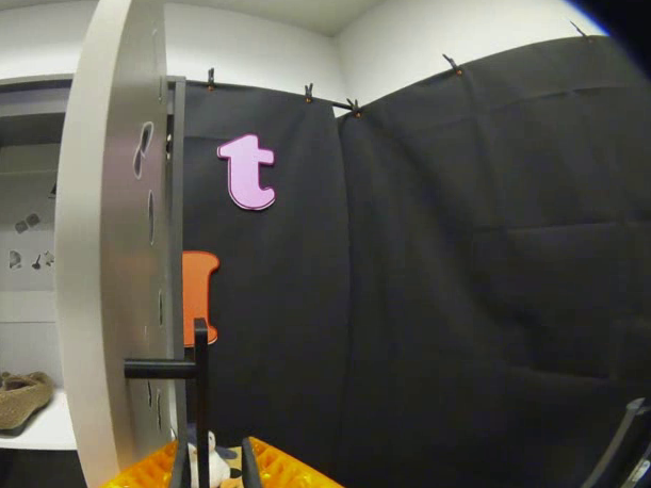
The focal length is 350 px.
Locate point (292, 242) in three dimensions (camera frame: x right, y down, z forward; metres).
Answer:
(-0.105, -0.006, 1.121)

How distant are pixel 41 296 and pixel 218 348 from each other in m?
0.572

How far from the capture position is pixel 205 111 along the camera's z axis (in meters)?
1.052

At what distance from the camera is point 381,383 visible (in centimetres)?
107.2

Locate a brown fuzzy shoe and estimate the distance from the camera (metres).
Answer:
(16, 400), 0.290 metres

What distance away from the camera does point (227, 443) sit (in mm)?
930

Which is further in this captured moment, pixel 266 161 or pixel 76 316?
pixel 266 161

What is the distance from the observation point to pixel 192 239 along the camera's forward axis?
3.205 ft

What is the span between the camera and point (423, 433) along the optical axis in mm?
905

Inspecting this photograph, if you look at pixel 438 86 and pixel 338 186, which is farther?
pixel 338 186

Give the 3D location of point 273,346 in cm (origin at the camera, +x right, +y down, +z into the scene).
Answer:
(-15.5, 36.9, 104.4)

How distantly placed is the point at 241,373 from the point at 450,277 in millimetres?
711

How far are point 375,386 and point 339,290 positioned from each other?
39.2cm

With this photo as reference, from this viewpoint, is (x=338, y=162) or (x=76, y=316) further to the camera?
(x=338, y=162)

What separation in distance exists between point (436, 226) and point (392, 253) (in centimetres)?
18.7

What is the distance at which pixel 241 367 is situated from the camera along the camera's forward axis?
3.248 feet

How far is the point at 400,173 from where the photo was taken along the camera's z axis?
3.667 ft

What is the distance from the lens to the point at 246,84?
1.181 meters
